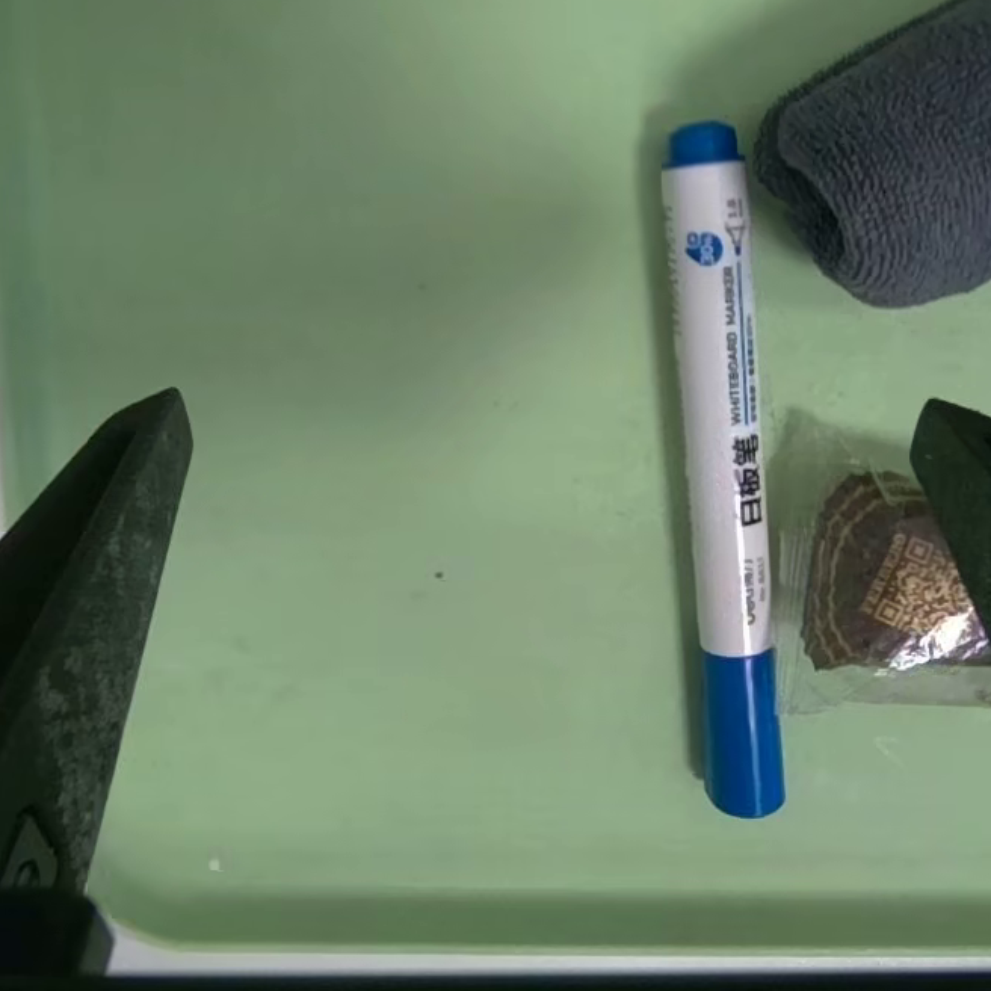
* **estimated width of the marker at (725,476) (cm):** 1.5
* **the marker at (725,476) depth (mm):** 196
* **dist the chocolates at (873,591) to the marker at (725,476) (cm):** 3.6
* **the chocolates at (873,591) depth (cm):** 18.8
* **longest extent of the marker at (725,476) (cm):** 14.5
